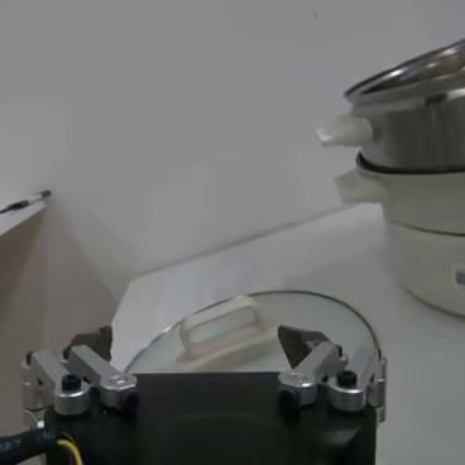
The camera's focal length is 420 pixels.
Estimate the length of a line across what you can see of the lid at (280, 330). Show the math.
Physical size ≈ 25.4 cm
Endpoints: (163, 332), (371, 329)
Apparent size = √((371 − 163)² + (332 − 329)²) = 208 px
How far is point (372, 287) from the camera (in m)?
0.48
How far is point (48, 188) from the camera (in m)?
0.78
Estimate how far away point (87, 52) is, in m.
0.70
